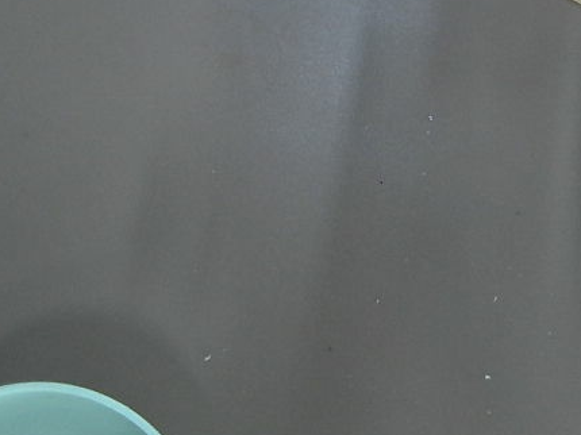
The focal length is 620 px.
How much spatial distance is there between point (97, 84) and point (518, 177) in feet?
0.732

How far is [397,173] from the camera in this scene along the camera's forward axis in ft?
1.049

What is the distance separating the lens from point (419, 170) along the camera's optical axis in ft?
1.050

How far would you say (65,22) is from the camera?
330 mm

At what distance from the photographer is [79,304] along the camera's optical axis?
0.990 ft

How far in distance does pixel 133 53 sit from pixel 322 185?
0.123 m

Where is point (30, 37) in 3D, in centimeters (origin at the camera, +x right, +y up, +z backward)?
(-13.9, 9.7, -32.7)

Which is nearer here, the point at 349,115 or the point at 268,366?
the point at 268,366

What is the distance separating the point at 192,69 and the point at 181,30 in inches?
0.93

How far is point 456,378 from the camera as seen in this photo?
30.1cm

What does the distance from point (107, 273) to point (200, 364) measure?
0.063 metres

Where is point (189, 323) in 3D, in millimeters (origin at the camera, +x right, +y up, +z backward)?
(-48, -51, -302)

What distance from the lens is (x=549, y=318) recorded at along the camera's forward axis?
0.308m

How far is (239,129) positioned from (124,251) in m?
0.085

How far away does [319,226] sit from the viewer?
0.313 meters

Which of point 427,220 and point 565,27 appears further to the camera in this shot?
point 565,27

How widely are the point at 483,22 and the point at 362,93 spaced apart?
7.9cm

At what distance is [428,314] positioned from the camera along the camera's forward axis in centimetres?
30.7

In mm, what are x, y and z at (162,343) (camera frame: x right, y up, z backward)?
(-61, -60, -300)

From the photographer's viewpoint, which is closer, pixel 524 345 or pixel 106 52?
pixel 524 345

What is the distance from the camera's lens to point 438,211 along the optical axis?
0.316 metres
